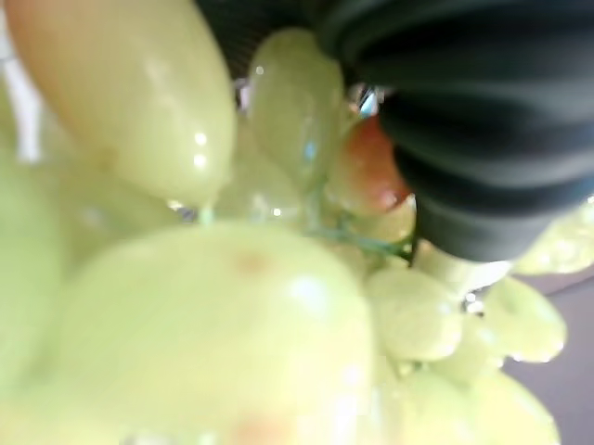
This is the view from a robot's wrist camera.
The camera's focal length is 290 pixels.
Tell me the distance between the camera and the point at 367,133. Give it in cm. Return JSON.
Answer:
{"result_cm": 6.1}
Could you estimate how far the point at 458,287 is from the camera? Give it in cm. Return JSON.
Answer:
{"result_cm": 6.5}
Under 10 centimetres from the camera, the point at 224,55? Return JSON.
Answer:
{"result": true}
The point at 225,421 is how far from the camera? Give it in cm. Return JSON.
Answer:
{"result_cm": 5.8}
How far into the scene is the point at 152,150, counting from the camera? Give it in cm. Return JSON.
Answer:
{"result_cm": 5.1}
